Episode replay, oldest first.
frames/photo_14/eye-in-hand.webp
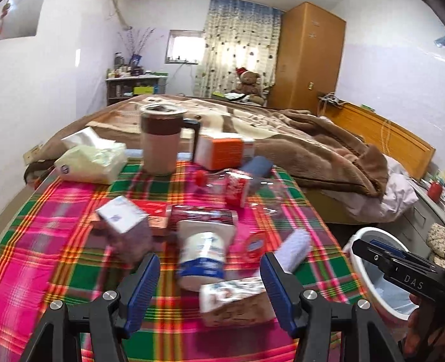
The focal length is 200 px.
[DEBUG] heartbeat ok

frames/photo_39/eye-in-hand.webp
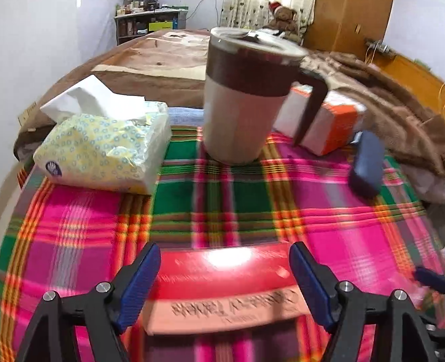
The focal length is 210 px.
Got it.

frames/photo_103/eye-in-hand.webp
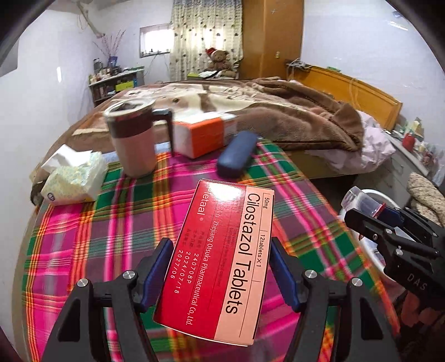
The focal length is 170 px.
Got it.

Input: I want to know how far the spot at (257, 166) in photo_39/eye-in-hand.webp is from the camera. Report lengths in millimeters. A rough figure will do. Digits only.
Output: 227
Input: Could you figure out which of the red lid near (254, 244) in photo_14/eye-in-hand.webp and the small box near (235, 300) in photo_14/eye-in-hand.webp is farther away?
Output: red lid
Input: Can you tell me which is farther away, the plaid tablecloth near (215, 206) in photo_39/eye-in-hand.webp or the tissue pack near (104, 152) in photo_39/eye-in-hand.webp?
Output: plaid tablecloth
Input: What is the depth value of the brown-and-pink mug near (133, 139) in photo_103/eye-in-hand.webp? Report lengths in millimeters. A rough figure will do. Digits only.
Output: 233
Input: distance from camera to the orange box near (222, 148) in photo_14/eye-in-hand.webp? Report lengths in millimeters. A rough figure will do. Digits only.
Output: 402
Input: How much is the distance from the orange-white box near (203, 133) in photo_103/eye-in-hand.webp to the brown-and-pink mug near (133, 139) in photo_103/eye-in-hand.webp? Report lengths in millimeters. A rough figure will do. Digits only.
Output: 128
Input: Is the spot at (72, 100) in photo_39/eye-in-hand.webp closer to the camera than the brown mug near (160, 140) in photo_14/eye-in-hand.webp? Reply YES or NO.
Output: YES.
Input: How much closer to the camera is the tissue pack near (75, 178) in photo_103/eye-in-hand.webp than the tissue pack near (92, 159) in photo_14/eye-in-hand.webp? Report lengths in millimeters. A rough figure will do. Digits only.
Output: 88
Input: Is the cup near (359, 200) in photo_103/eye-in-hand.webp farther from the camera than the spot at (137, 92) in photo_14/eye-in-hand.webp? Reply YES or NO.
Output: NO.
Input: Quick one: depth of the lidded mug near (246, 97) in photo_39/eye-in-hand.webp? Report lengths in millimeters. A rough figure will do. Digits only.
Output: 159
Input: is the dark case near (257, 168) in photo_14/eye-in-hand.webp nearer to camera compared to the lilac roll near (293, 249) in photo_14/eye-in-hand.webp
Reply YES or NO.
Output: NO.
